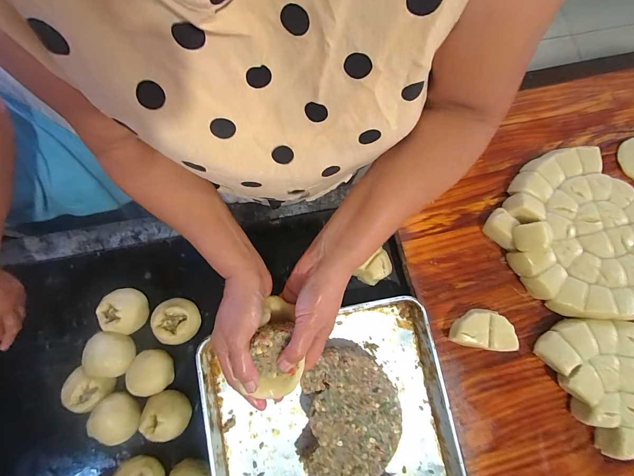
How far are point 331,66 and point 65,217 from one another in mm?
776

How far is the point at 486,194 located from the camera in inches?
22.78

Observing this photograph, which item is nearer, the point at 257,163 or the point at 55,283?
the point at 257,163

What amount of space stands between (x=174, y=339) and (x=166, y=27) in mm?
474

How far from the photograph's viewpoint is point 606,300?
51.9cm

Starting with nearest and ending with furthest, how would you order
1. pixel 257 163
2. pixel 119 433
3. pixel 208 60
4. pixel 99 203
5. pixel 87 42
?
1. pixel 87 42
2. pixel 208 60
3. pixel 257 163
4. pixel 119 433
5. pixel 99 203

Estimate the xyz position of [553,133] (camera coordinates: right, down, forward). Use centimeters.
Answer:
(49.5, -21.8, 62.8)

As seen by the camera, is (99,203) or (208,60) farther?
(99,203)

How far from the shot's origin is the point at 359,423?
19.45 inches

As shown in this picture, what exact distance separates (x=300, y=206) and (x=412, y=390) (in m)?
0.413

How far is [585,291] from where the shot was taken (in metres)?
0.535

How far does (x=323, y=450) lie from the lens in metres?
0.488

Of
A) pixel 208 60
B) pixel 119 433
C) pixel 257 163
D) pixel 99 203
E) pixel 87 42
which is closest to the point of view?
pixel 87 42

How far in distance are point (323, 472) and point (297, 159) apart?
0.497 metres

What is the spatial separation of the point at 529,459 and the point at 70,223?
1047 millimetres

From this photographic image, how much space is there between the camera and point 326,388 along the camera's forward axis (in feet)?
1.642

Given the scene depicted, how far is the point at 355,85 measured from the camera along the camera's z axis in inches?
8.63

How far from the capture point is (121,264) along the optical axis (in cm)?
56.9

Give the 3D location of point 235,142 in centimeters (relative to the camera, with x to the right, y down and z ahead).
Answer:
(-6.9, -8.1, 25.3)

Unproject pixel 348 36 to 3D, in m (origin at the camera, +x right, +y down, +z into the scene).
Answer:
(0.020, -0.128, 0.191)

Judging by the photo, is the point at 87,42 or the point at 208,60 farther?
the point at 208,60

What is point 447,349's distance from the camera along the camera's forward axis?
53.6cm
